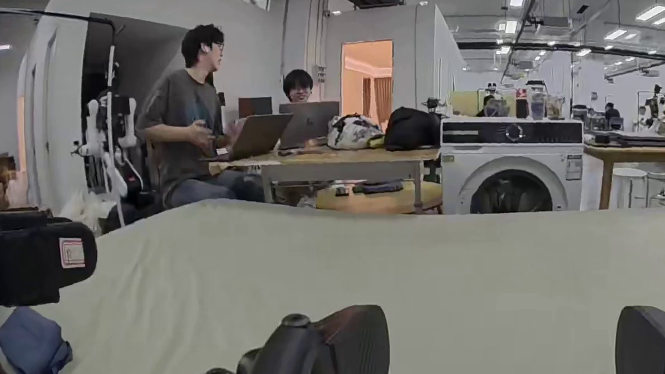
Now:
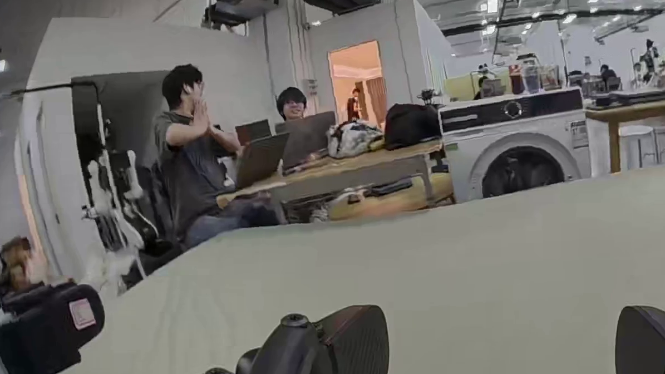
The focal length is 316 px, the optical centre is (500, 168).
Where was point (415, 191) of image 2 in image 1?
[404, 195]
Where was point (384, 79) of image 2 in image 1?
[393, 80]
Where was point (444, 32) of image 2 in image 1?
[459, 44]
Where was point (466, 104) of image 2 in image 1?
[468, 119]
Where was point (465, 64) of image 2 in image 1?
[474, 79]
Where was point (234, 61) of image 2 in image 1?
[250, 33]
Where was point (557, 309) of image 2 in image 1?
[527, 330]
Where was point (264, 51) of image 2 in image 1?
[281, 29]
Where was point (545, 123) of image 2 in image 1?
[542, 151]
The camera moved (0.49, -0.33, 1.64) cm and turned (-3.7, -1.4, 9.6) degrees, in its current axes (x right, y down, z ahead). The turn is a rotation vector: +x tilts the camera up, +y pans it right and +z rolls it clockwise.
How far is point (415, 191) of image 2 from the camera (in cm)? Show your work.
In image 1: (404, 195)
Lens distortion: small
With the camera's turn undone = (404, 195) rotated by (3.7, 1.4, -9.6) degrees = (417, 189)
Shift in x = 417 − 415 = 2 px, too small to triangulate
Depth by eye ≈ 170.7 cm
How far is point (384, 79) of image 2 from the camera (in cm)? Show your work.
In image 1: (393, 80)
Lens distortion: too large to triangulate
Depth by eye ≈ 573.0 cm
